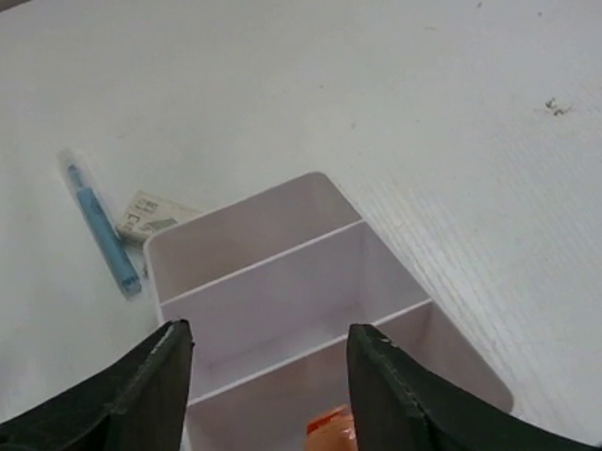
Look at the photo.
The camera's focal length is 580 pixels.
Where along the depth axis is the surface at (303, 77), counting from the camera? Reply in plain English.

40.6 cm from the camera.

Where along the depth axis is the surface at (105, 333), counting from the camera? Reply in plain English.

32.1 cm from the camera.

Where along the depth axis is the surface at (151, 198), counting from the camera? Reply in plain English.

34.8 cm from the camera.

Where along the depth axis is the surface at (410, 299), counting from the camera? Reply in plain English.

21.8 cm from the camera.

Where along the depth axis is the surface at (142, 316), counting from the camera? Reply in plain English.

32.5 cm from the camera.

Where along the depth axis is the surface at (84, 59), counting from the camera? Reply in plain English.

43.2 cm from the camera.

